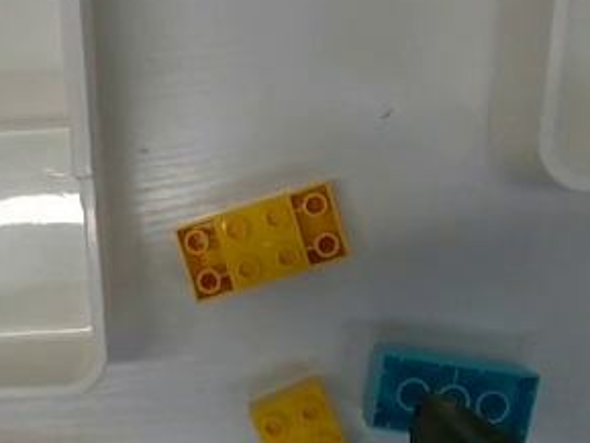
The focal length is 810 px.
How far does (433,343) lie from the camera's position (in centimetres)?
33.8

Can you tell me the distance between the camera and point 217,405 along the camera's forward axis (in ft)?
1.090

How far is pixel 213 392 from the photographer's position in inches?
13.06

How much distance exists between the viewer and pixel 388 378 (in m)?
0.321

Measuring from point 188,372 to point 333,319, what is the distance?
0.064m

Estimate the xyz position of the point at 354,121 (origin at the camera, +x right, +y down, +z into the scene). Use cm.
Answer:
(2.3, -3.9, 33.3)

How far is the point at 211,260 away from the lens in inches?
12.47

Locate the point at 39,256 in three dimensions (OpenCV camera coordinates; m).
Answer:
(-0.105, 0.014, 0.322)

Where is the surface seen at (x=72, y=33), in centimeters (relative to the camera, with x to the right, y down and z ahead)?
(-7.3, -6.1, 26.5)

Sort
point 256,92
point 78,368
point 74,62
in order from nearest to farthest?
point 74,62
point 78,368
point 256,92

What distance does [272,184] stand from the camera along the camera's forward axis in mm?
331

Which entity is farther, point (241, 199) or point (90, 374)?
point (241, 199)

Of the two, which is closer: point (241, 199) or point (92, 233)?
point (92, 233)

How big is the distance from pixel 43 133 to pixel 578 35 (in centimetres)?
21.5

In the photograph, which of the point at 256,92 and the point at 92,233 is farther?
the point at 256,92

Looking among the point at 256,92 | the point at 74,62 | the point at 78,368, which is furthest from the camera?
the point at 256,92

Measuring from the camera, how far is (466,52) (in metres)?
0.335

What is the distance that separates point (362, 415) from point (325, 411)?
0.083 ft

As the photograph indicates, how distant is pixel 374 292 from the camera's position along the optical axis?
0.336 m

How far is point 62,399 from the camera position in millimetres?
327

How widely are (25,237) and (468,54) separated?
0.192 meters

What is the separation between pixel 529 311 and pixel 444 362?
0.047 metres

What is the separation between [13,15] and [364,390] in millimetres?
208
